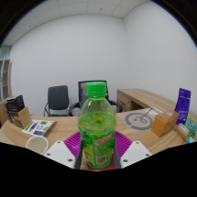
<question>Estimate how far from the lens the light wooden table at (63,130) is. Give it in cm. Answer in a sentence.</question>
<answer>I'd estimate 30.1 centimetres.</answer>
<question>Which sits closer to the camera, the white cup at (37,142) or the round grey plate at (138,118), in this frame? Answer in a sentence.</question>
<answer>The white cup is in front.</answer>
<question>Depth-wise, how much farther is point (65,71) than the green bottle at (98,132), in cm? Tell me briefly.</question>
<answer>122.1 centimetres, approximately.</answer>
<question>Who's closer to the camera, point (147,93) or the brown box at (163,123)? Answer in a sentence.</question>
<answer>The brown box at (163,123) is closest.</answer>
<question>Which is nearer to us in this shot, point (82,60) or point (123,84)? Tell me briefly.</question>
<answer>Should be point (82,60).</answer>
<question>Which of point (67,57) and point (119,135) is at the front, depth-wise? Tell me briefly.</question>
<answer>Point (119,135), it seems.</answer>
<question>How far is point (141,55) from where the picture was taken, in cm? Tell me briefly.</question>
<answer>Somewhere near 108.6 centimetres.</answer>
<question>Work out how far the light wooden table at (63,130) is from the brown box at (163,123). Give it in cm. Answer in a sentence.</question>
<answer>It's about 39.9 centimetres.</answer>
